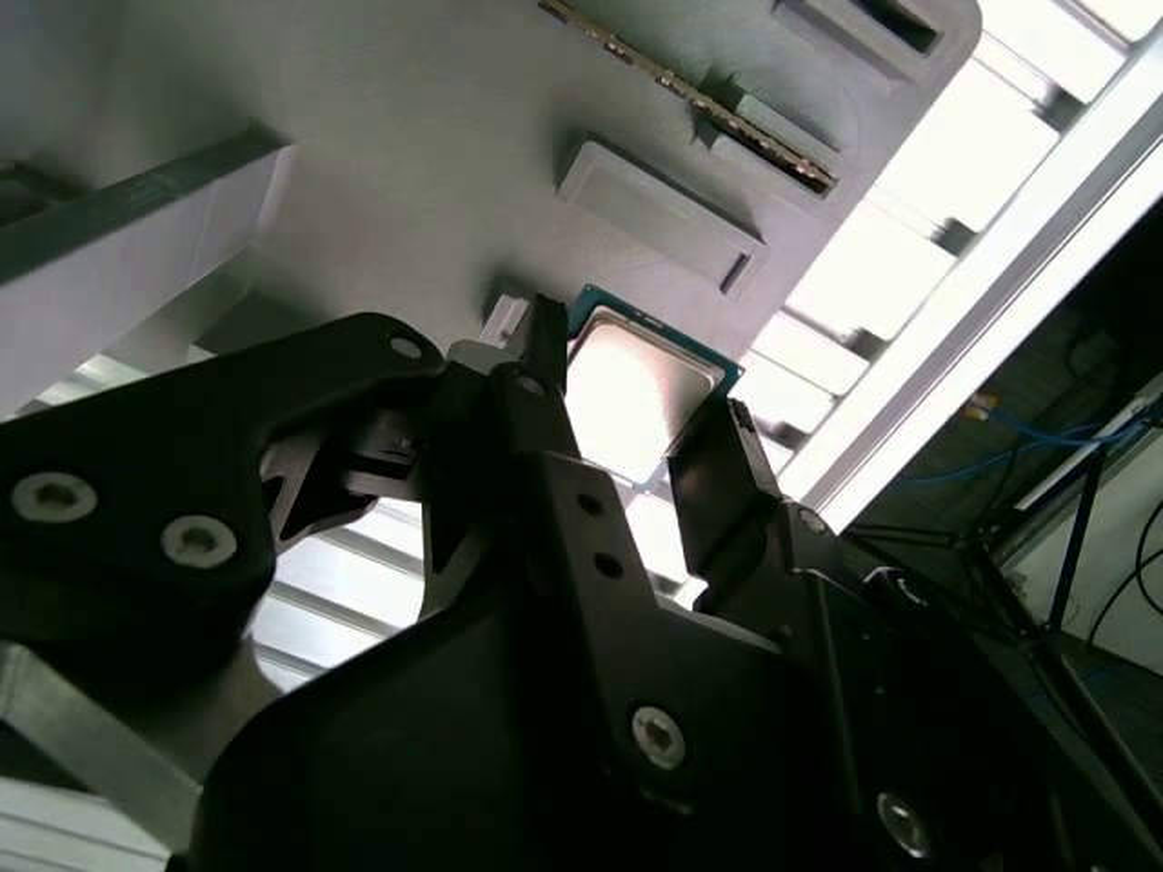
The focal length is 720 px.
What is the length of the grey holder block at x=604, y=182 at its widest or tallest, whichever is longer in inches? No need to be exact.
2

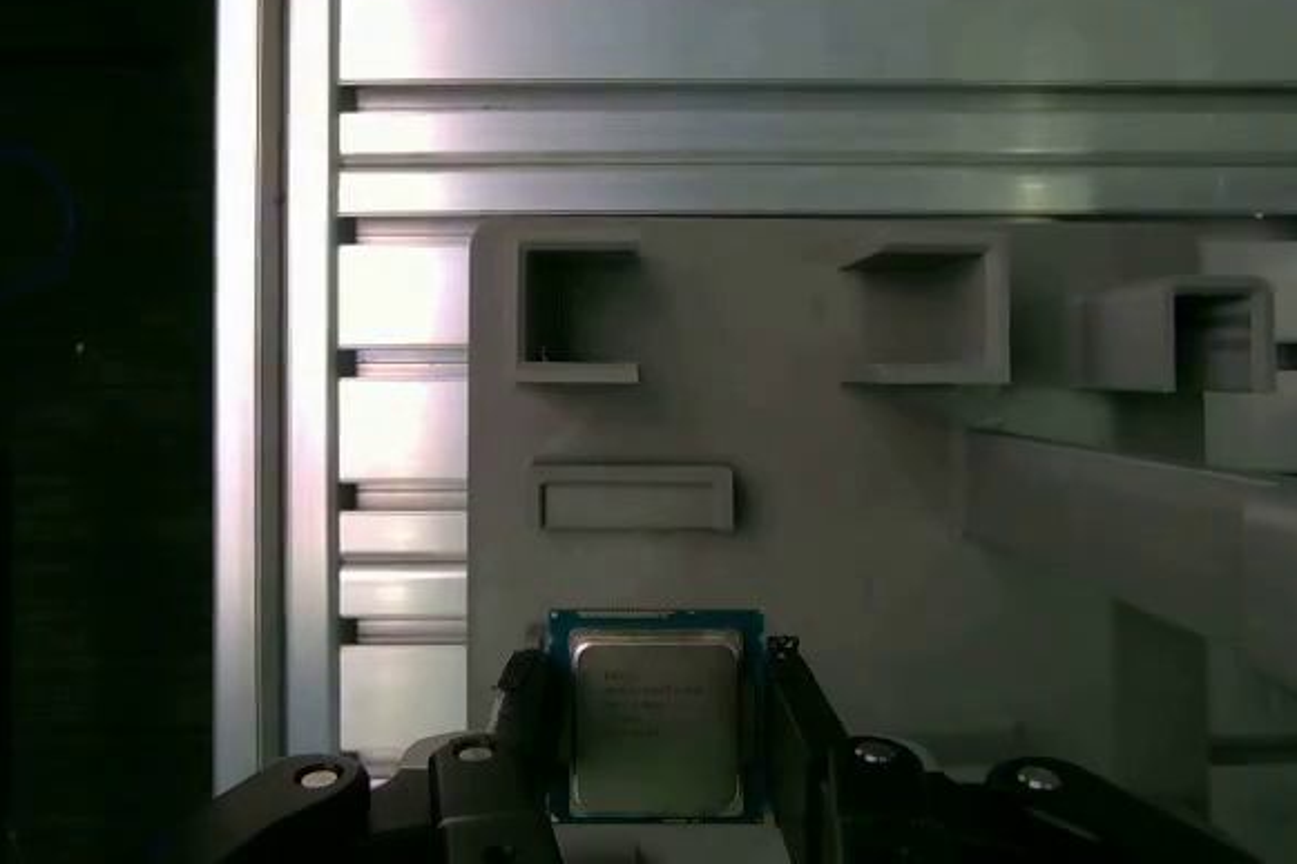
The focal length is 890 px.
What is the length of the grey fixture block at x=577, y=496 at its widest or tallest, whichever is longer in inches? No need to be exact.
2

